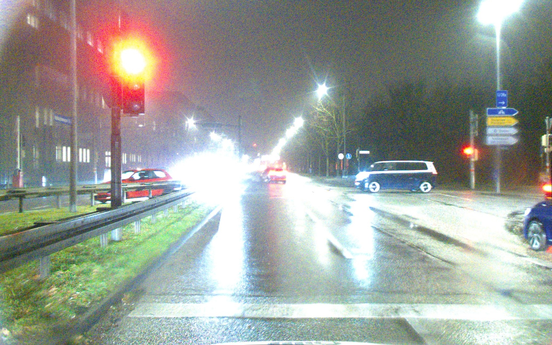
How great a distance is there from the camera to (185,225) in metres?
10.9

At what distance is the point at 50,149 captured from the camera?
50.9 meters

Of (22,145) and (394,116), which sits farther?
(394,116)

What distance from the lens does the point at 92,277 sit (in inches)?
218

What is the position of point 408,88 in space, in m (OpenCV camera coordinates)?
(19.21, -11.67, 69.95)

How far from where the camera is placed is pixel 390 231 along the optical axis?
11752mm

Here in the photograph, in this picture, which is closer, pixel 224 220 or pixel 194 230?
pixel 194 230

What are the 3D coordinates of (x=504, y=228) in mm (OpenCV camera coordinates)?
(5969, 1486, 12374)

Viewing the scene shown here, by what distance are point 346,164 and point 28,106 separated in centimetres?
3377

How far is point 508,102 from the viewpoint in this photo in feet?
85.2

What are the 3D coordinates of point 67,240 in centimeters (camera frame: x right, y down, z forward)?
(-239, 75, 519)

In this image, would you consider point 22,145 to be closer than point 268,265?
No

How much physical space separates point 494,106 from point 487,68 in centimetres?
208

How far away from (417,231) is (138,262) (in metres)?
7.52

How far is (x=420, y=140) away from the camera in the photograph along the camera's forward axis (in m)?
63.9

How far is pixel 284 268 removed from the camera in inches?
287

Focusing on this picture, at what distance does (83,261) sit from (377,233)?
23.1 feet

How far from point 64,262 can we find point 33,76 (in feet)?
157

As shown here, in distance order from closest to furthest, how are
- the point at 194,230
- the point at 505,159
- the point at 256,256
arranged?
the point at 256,256, the point at 194,230, the point at 505,159

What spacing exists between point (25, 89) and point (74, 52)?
1508 inches

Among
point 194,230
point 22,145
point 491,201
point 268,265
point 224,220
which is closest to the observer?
point 268,265

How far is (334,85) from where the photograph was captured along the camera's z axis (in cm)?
5838

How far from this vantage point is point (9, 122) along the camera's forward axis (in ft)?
141
